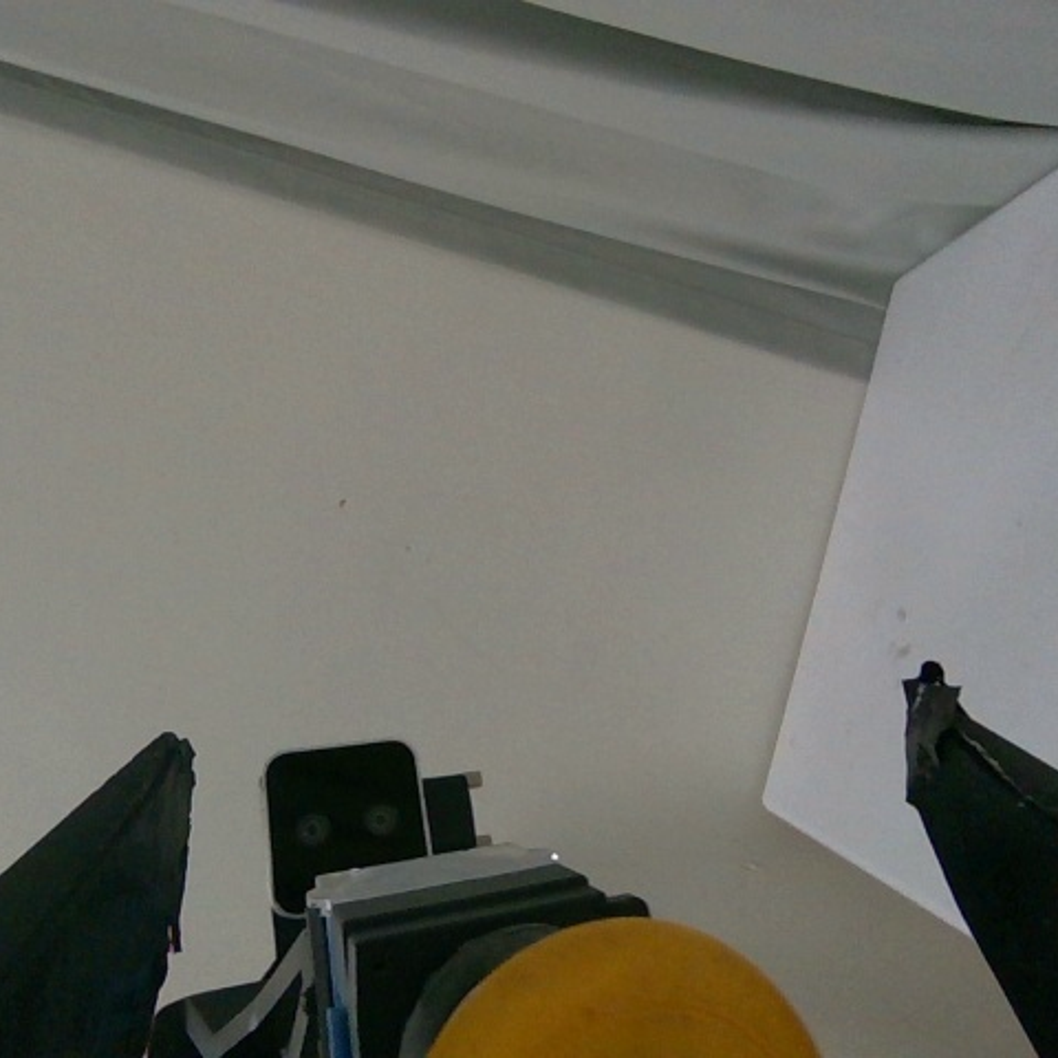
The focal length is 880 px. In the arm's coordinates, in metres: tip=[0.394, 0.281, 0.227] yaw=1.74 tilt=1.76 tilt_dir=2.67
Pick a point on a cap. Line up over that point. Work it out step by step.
Cap: at (629, 999)
Where the gripper would land: right of the picture
Offset right in the picture ~ -0.013 m
Offset up in the picture ~ -0.031 m
Picture right, in the arm's axes = (cos(yaw), sin(yaw)) = (cos(1.74), sin(1.74)) = (-0.168, 0.986)
Picture up, in the arm's axes = (-sin(yaw), cos(yaw)) = (-0.986, -0.168)
Move = offset right * picture right + offset up * picture up = -0.013 * (-0.168, 0.986) + (-0.031) * (-0.986, -0.168) = (0.033, -0.008) m
Goal = tip + move = (0.394, 0.281) + (0.033, -0.008) = (0.427, 0.273) m
Distance to move = sqrt(0.033**2 + (-0.008)**2) = 0.034 m
Lined up to begin with (within 0.02 m)? 0.034 >= 0.02, so no
